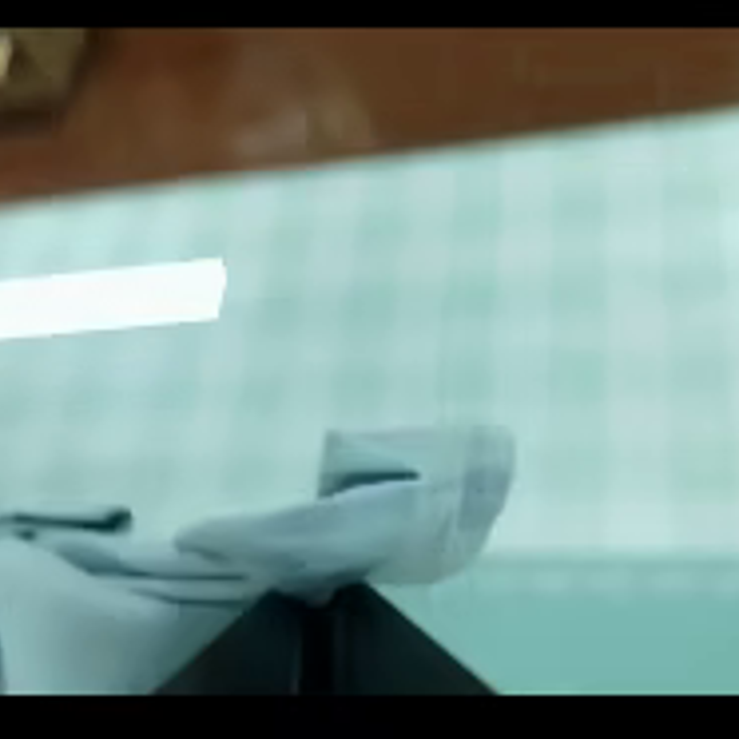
What distance is the point at 582,319 from the camera at?
Answer:
666 millimeters
What distance is the point at 482,200 from the camera at?
Answer:
744 millimeters
Which is farther from the spot the photo was taken from, the point at 510,514 or the point at 81,236?
Answer:
the point at 81,236
Looking at this photo, what's the depth of the point at 597,605?
Answer:
557 millimeters
How far apart, point to point, are the point at 482,200 and the point at 121,486?
Answer:
364 millimeters
Need depth of the point at 121,486 from the camera.
Answer:
689 millimeters
What is the depth value of the point at 303,299?
Answer:
738 millimeters
